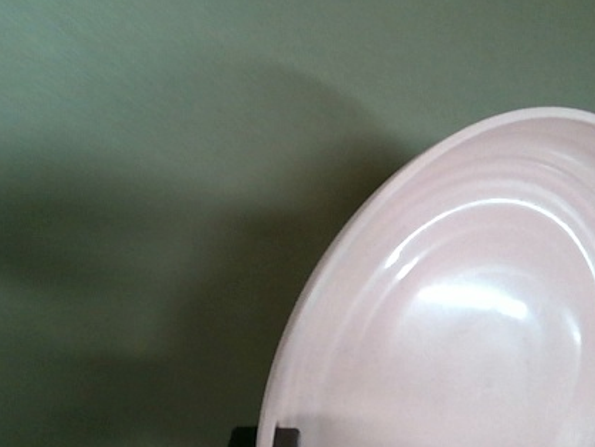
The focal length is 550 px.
how far is it point <401, 54> to the pink plate near <508, 362>
1: 13 cm 2: 23 cm 3: 8 cm
Answer:
1: 13 cm
Estimate the distance that separates point <380, 82> and point <437, 197>.
1: 7 cm 2: 13 cm 3: 23 cm
Answer:
1: 7 cm
Does the gap between the lens and point <261, 212> exceed 30 cm?
1: Yes 2: No
Answer:
2: No
how far between point <364, 364> and point <567, 160>
1: 34 cm 2: 18 cm 3: 63 cm 4: 10 cm
Answer:
4: 10 cm
Not the pixel distance, the real one: how far is point <338, 49> from point <261, 212>?
1: 7 cm 2: 5 cm
Answer:
1: 7 cm
How far away from the viewer does point <437, 197> sit?
1: 18 cm 2: 65 cm 3: 122 cm 4: 34 cm
Answer:
1: 18 cm
Point <567, 160> vs point <338, 49>: is the first one nearer the camera?
1: Yes 2: No
Answer:
1: Yes
